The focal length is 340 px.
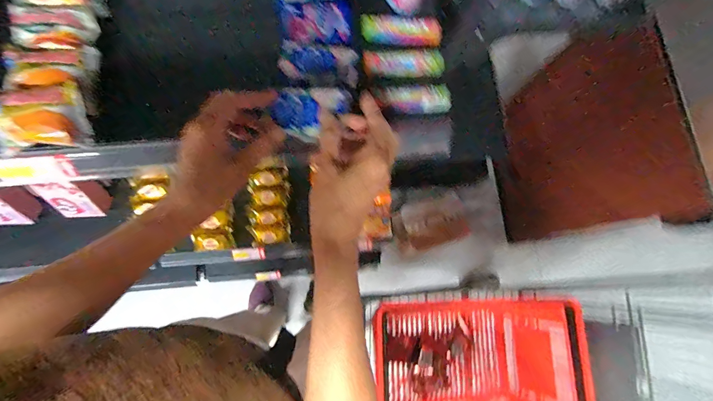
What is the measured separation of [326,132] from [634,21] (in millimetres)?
1065

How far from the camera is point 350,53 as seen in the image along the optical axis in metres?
0.439

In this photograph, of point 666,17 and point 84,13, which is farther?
point 666,17

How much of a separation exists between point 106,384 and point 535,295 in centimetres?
92.1

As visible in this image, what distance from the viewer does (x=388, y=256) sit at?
1392 millimetres

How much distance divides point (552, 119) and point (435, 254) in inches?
25.20

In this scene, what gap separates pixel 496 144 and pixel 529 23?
32.41 inches

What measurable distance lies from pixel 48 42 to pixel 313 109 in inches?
13.72

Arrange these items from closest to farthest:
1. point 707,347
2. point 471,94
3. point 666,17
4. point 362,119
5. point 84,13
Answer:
point 362,119, point 84,13, point 707,347, point 666,17, point 471,94

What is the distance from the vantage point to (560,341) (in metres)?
0.829

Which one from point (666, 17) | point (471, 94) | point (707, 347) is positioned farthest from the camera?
point (471, 94)

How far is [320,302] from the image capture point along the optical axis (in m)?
0.328

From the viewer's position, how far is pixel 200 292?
1.343m

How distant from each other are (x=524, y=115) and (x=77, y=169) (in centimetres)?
127.8

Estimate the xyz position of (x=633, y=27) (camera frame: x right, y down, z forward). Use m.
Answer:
(0.769, -0.480, 0.940)

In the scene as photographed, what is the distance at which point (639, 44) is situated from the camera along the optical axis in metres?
0.943

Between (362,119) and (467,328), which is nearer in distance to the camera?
(362,119)

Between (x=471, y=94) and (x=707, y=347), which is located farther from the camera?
(x=471, y=94)

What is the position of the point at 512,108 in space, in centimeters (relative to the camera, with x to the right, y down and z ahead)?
(56.9, -33.8, 123.8)

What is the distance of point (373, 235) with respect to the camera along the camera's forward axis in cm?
102.5

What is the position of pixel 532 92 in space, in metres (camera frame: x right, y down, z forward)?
(0.615, -0.378, 1.180)

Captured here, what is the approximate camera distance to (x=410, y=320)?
0.978 meters

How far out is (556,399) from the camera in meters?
0.829
